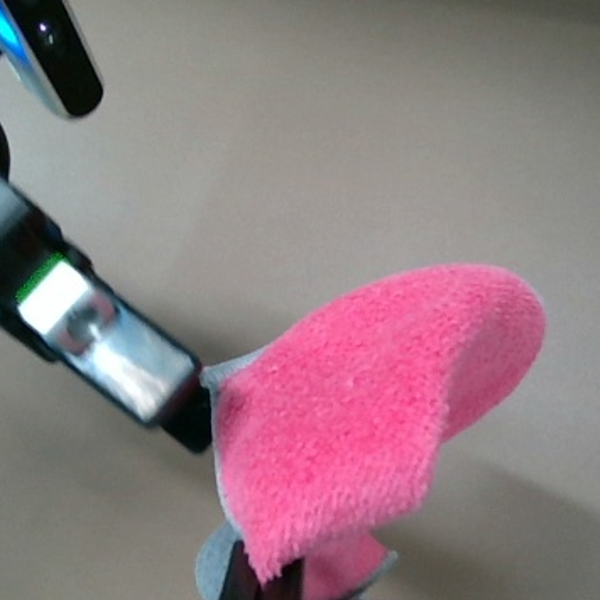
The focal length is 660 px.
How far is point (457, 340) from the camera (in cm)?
16.3
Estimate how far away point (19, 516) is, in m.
0.616
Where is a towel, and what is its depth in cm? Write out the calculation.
Position in the image: (370, 403)
Opposite edges: (243, 549), (454, 264)
Apparent size = √((454 - 243)² + (549 - 264)²) = 355 px
Real size ≈ 8.9 cm
Depth = focal length · real size / apparent size = 660 · 8.9 / 355 = 16.5 cm
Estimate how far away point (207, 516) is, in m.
0.551
